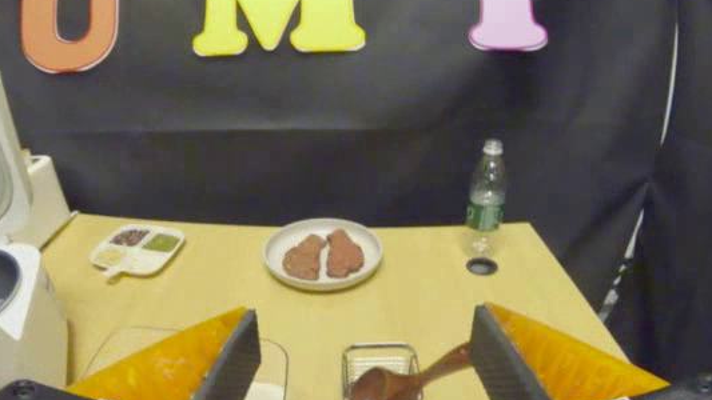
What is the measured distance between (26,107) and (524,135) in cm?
114.7

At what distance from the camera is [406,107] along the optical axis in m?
0.85

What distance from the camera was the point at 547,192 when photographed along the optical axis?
94.3 centimetres

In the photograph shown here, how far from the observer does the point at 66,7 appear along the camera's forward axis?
0.69 meters

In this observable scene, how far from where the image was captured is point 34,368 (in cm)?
30.9

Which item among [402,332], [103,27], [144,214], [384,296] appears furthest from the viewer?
[144,214]

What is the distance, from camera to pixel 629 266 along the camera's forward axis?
105.0cm

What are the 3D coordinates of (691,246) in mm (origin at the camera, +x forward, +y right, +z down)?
(798, 803, 157)

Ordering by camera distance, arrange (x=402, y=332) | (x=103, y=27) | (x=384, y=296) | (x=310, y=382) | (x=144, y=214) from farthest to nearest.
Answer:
(x=144, y=214), (x=103, y=27), (x=384, y=296), (x=402, y=332), (x=310, y=382)

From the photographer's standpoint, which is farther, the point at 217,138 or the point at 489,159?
the point at 217,138

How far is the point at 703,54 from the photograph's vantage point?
2.261 ft

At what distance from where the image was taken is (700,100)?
0.73 m

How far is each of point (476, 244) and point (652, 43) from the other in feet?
2.35

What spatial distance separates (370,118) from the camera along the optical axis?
861mm

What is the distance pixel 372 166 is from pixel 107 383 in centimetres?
83.1

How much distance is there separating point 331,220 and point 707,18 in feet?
3.29

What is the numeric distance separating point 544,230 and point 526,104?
35.8 centimetres

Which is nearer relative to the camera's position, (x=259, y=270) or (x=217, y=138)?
(x=259, y=270)

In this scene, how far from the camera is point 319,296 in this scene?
2.131ft

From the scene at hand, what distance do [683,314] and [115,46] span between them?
1509 mm

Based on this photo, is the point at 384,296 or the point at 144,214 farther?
the point at 144,214

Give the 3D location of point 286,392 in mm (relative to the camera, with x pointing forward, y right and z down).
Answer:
(461, -81, 263)

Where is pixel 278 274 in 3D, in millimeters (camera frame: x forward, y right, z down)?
(671, -123, 136)
